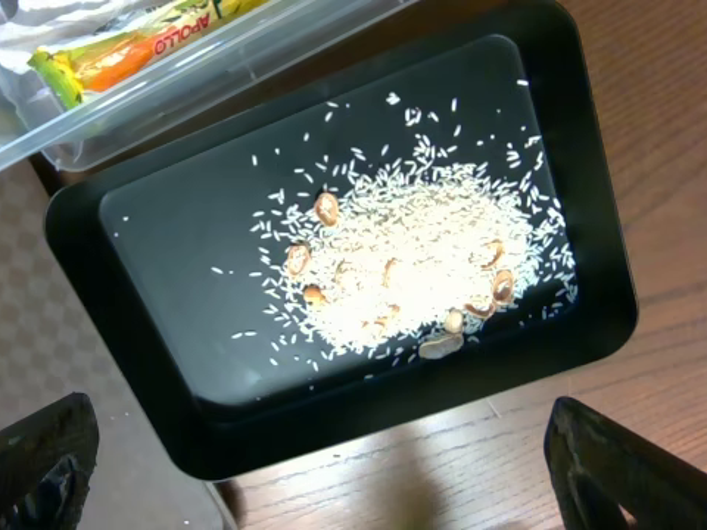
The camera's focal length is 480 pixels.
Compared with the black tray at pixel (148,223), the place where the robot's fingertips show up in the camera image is lower.
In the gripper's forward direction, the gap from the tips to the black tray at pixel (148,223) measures 18.9 centimeters.
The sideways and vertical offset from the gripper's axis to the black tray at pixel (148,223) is 9.8 centimeters left and 2.3 centimeters down.
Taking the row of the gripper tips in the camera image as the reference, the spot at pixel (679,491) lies below it.
